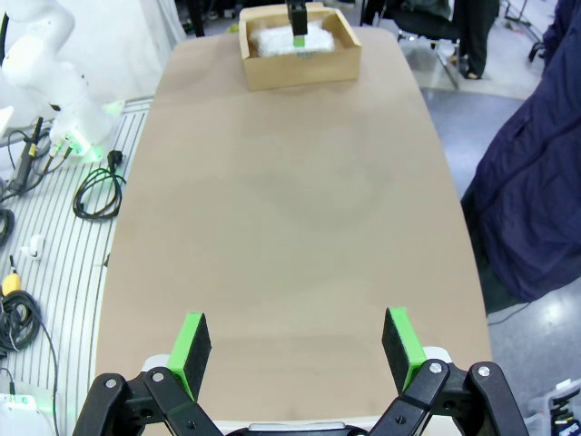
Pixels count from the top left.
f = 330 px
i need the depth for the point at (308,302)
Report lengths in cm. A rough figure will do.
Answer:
45 cm or so.
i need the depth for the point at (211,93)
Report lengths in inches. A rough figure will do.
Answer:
26 in, roughly.
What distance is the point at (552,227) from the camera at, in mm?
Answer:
432 mm from the camera.
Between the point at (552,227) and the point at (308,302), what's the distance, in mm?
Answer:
My estimate is 428 mm.
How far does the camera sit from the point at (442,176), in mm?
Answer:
The camera is 540 mm from the point at (442,176).
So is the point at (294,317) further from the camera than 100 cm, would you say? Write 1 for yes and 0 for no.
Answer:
0
